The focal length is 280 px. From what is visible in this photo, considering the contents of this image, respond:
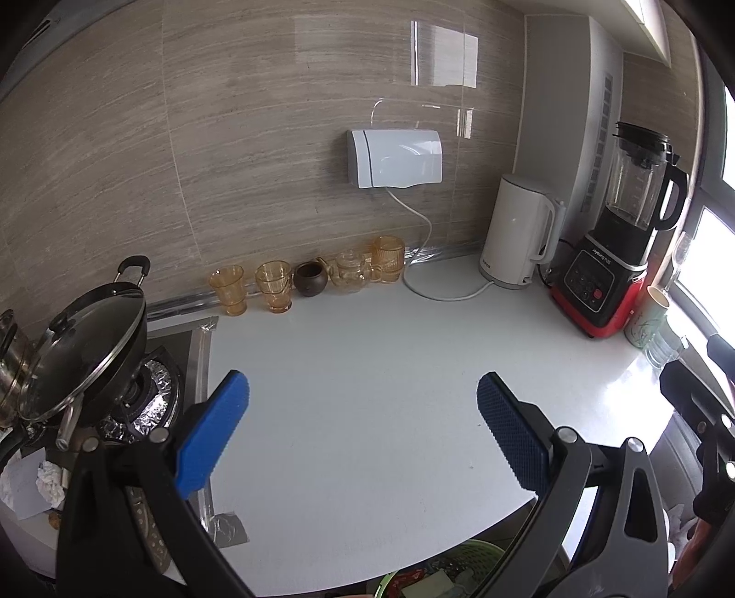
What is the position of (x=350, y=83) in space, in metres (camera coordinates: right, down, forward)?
(-0.023, -0.397, 0.408)

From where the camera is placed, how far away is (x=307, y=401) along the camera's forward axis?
412 millimetres

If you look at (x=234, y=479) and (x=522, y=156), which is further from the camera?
(x=522, y=156)

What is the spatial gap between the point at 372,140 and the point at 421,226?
0.263 meters

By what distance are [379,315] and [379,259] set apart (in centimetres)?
12.9

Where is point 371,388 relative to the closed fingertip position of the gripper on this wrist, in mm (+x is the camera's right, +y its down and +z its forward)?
(15, 104, 299)

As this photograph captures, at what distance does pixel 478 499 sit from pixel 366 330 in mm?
354

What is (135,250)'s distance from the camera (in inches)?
17.68

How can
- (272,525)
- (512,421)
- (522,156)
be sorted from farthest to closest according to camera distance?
(522,156) → (272,525) → (512,421)

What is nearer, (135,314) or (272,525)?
(272,525)

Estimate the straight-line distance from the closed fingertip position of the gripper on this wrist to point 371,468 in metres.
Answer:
0.274

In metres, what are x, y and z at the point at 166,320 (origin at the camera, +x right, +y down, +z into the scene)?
(-0.450, 0.047, 0.536)

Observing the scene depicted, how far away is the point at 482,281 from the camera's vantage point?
65.0cm

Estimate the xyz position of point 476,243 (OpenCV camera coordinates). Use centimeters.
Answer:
(32.4, -16.0, 74.8)

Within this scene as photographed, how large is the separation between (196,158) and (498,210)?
637 millimetres

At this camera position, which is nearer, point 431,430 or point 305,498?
point 305,498

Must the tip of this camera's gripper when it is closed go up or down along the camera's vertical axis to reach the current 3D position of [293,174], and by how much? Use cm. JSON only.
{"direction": "up", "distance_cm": 27.4}

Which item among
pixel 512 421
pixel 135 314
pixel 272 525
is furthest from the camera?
pixel 135 314

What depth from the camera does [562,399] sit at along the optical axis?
15.15 inches

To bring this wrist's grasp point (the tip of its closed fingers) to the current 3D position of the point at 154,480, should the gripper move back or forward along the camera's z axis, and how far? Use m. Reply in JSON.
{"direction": "back", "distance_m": 0.085}

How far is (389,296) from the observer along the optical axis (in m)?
0.604

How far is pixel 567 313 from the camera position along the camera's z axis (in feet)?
1.782

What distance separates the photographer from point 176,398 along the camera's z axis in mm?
385

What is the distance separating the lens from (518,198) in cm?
50.8

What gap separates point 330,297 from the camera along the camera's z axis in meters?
0.605

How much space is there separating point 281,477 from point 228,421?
0.303 meters

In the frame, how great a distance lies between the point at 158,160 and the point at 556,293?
89.9cm
